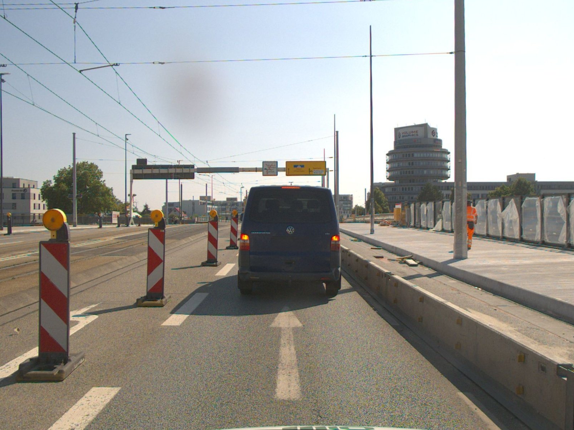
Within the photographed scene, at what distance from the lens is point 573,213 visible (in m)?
19.4

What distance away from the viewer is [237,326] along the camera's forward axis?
25.4 feet

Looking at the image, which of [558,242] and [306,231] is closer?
[306,231]

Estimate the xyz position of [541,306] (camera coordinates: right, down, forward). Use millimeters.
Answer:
(4447, 1527, 10052)

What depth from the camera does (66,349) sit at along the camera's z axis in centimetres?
560

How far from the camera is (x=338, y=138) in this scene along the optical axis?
205ft

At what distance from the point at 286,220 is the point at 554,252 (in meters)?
11.5

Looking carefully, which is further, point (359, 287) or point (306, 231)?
point (359, 287)

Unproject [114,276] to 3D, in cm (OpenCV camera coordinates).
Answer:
(-390, 133, 1315)

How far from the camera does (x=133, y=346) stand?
6.54 m

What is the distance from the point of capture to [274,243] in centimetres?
995

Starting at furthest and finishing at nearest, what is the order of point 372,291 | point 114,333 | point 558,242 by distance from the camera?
point 558,242 > point 372,291 > point 114,333

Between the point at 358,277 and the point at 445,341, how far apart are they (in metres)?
7.09

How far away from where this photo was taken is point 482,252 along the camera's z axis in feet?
61.1

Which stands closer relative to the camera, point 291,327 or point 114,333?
point 114,333

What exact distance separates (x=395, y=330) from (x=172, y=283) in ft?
19.3

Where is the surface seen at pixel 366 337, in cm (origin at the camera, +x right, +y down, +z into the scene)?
(100, 147, 726)

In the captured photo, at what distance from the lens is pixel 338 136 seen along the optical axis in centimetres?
6274

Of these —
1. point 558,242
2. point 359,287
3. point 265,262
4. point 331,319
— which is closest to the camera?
point 331,319

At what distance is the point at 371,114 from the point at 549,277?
24.3 metres

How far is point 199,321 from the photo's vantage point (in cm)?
807

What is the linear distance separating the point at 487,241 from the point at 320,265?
1560 cm

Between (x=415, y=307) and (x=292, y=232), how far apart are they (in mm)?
2788
